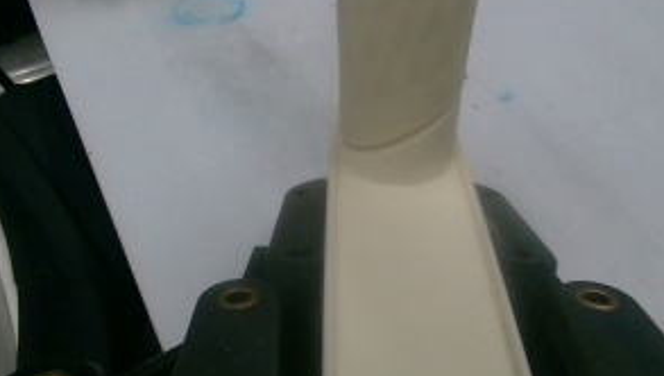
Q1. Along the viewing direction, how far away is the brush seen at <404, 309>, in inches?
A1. 3.0 in

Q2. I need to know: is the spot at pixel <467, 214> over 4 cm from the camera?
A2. Yes

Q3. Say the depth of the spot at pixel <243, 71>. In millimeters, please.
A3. 307 mm

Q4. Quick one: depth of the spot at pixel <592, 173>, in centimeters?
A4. 26.0 cm

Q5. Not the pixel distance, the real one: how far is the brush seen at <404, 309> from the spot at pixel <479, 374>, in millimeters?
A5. 15 mm

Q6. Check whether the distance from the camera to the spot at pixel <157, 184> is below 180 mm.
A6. No

